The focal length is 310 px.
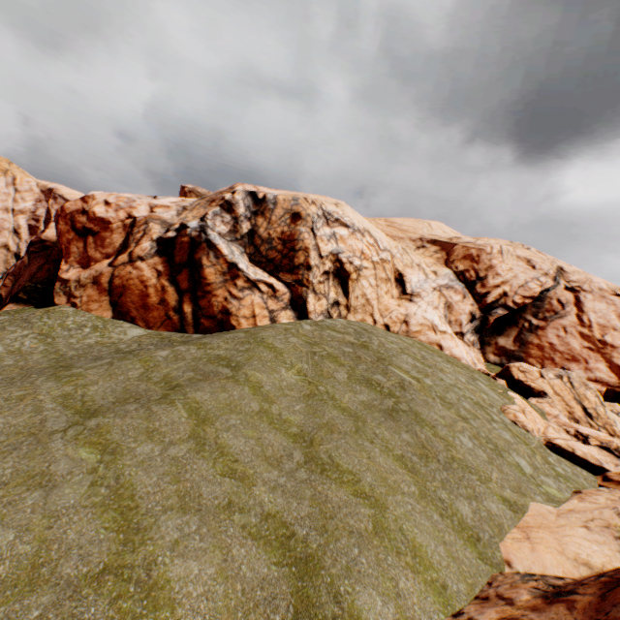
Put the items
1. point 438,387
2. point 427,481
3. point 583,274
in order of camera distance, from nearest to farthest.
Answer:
point 427,481, point 438,387, point 583,274

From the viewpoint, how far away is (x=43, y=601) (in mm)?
6016

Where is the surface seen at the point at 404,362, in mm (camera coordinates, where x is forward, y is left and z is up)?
(20438, -6227, -3481)

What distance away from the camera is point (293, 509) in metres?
9.10

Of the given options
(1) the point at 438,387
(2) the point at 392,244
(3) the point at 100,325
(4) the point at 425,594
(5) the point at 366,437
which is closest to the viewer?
(4) the point at 425,594

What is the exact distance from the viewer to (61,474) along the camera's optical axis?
8.90m

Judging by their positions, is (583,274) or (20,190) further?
(20,190)

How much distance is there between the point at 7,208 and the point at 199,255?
4857cm

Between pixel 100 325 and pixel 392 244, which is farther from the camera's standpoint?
pixel 392 244

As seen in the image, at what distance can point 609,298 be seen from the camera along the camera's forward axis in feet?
121

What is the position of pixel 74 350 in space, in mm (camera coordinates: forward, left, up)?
(19969, 15195, -2590)

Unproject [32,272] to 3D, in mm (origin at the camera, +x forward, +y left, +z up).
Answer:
(31484, 28188, 3788)

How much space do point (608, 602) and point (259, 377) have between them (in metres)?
13.0

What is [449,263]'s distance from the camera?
39.0 meters

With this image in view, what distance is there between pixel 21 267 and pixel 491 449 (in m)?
46.9

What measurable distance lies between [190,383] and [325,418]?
6.56m

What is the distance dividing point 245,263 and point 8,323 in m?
17.9

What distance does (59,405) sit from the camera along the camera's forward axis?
12.5m

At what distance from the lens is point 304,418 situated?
1355cm

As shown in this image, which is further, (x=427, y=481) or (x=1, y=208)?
(x=1, y=208)

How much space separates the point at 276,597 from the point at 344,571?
5.54 ft

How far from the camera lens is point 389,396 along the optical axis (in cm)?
1645

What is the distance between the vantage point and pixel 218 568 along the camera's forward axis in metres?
7.23
